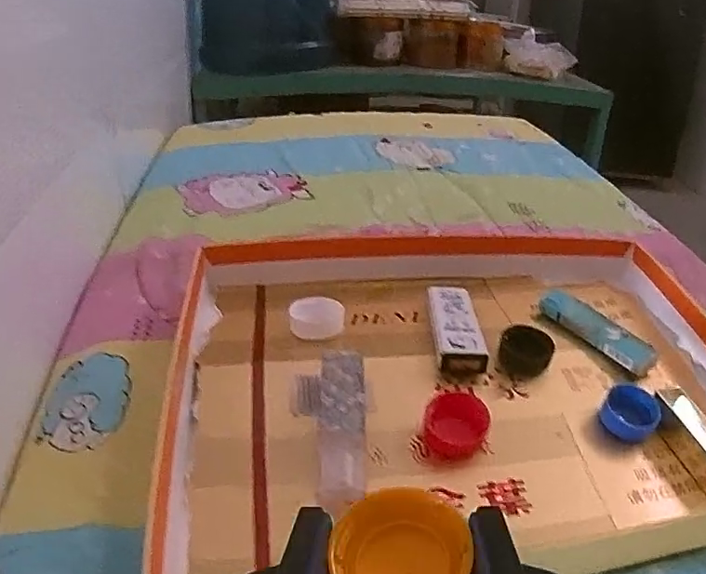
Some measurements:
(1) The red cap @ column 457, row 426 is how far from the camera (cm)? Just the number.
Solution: 25.3
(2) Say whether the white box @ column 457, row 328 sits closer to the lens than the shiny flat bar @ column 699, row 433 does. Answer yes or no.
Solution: No.
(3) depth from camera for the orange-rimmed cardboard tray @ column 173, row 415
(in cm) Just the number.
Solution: 23.3
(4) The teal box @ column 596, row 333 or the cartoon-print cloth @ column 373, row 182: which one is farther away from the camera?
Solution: cartoon-print cloth
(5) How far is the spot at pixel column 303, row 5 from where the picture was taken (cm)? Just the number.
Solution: 96.6
